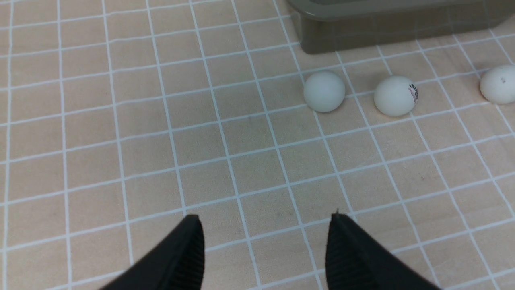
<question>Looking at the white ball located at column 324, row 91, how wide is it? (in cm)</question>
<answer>3.8</answer>
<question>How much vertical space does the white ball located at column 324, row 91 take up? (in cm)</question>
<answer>3.7</answer>
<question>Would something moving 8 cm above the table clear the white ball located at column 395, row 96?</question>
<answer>Yes.</answer>
